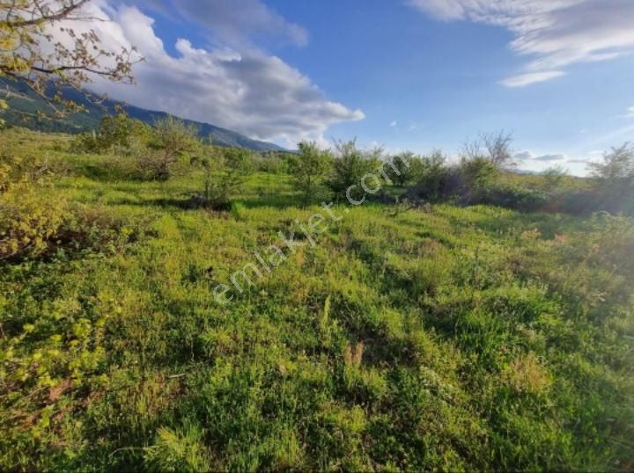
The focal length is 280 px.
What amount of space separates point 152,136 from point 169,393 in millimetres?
14886

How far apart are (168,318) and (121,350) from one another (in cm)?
59

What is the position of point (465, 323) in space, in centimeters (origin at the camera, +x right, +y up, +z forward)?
(200, -117, 380)

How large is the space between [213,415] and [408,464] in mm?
1629

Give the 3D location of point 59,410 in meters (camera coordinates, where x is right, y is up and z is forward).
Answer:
(-2.23, -1.51, 2.44)

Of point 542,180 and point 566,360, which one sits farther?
point 542,180

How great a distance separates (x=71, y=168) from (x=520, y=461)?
46.9 feet

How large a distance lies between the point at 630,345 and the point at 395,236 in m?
4.33

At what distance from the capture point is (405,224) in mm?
8391

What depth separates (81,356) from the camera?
2775 mm

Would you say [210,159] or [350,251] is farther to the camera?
[210,159]

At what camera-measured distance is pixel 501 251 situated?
6289 mm

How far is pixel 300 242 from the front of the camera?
645 centimetres

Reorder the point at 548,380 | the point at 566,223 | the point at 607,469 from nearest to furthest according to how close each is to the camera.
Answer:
the point at 607,469 → the point at 548,380 → the point at 566,223

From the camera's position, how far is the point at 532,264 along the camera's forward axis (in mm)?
5699

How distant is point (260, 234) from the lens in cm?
671

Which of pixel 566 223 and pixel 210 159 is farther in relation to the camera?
pixel 210 159

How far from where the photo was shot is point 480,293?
14.7 ft

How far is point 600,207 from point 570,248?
8027 millimetres

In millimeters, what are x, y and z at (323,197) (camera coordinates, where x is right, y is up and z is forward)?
(247, 1465, 10547)

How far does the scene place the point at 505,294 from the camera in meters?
4.43

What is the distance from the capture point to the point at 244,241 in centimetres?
626

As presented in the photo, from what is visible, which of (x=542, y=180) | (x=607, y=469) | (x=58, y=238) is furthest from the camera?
(x=542, y=180)
